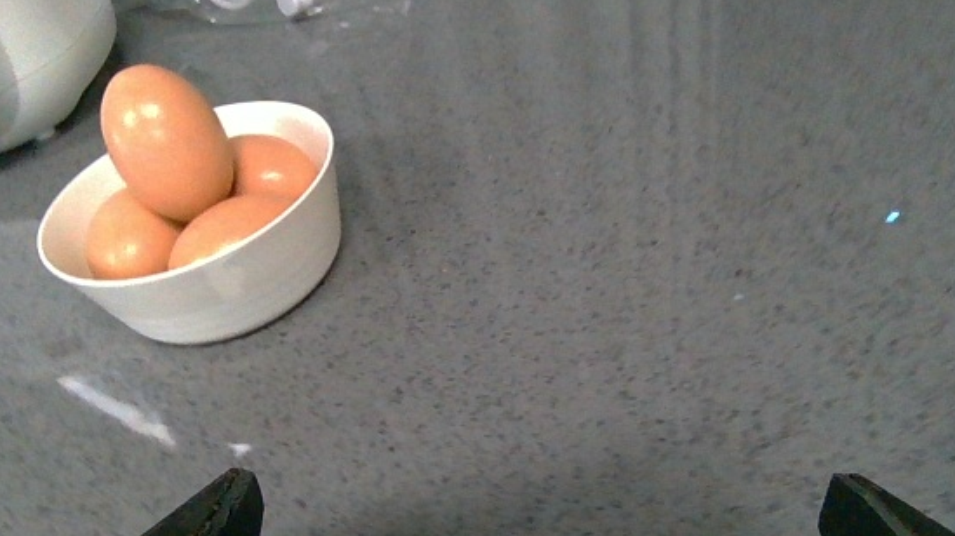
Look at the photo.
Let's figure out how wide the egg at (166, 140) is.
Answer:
0.041 m
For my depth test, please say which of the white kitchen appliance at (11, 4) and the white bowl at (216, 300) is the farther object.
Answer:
the white kitchen appliance
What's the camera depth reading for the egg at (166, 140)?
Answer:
0.247 m
